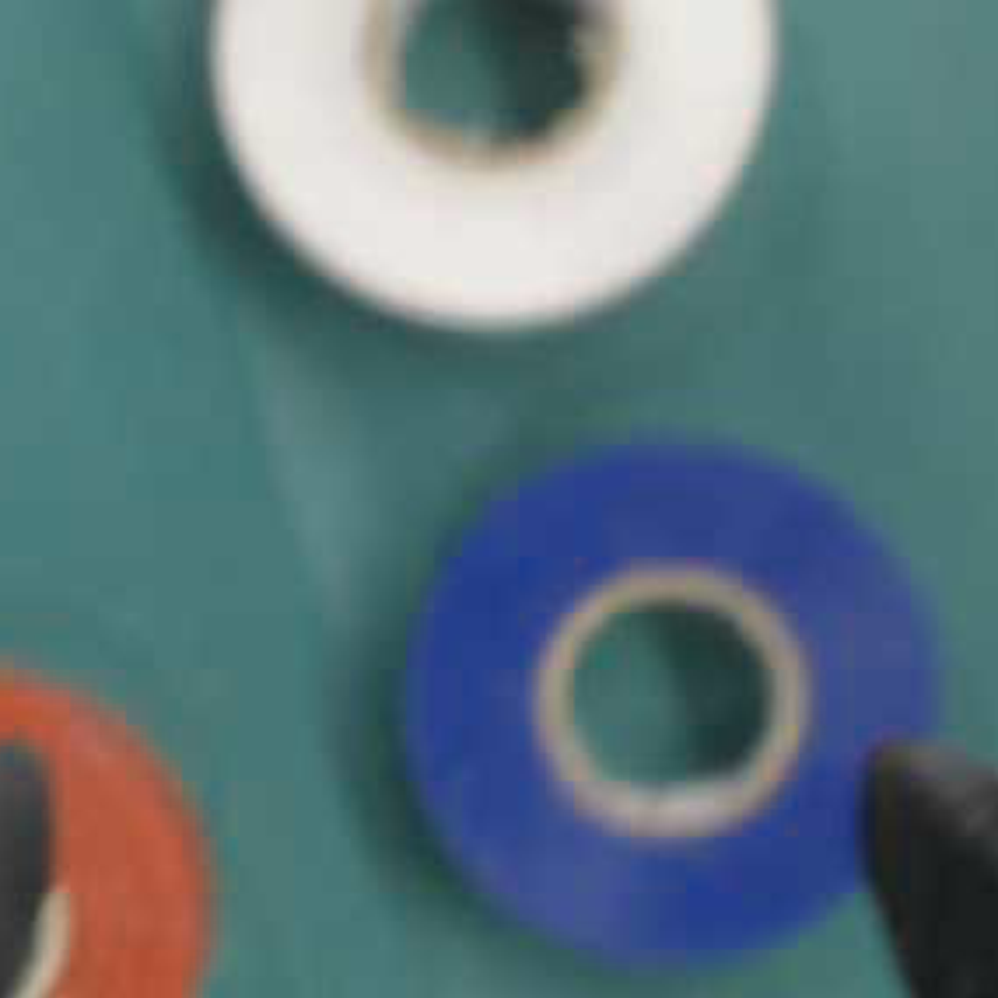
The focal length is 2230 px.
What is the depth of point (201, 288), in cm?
32.8
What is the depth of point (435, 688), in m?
0.312
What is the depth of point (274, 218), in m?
0.327
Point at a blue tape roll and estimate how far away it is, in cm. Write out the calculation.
Pixel: (660, 516)
Edges: (554, 932), (771, 466)
Size in pixels = √((771 - 554)² + (932 - 466)²) = 514 px
Real size ≈ 7.2 cm
Depth = focal length × real size / size in pixels = 2230 × 7.2 / 514 = 31.2 cm
